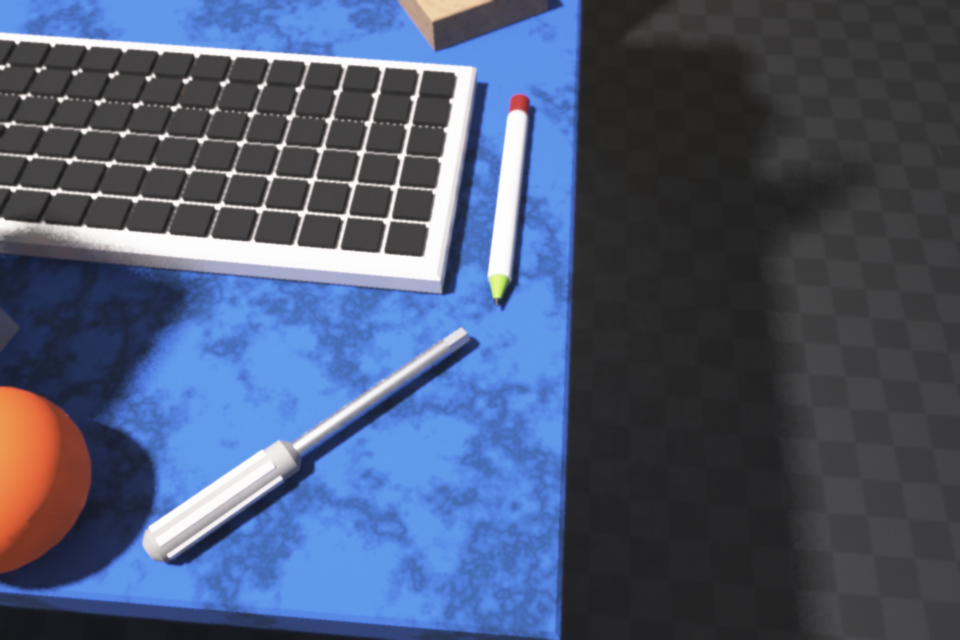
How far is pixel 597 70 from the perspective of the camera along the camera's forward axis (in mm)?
1307

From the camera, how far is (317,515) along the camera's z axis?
1.033 ft

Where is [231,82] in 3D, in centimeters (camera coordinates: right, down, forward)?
(-12.3, -11.8, 41.6)

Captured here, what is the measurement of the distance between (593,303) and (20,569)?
2.772 ft

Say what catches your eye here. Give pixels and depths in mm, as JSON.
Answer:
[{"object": "pen", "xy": [509, 197], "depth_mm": 381}]

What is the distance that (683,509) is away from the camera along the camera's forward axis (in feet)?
3.078

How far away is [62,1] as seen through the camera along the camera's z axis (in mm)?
472

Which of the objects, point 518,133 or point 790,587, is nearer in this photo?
point 518,133

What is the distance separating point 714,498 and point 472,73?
2.208 feet

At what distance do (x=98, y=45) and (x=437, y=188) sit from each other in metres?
0.202

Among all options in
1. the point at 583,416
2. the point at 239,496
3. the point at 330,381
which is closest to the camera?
the point at 239,496

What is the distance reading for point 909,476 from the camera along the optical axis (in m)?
0.955

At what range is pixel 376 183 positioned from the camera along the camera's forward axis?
0.380m

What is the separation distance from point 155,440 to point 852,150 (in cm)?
114.4

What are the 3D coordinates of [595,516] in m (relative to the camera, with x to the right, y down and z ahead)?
(0.129, 0.219, 0.935)

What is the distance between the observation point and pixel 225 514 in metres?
0.305

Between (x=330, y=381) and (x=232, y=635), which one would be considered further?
(x=232, y=635)

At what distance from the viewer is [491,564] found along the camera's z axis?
0.305 metres
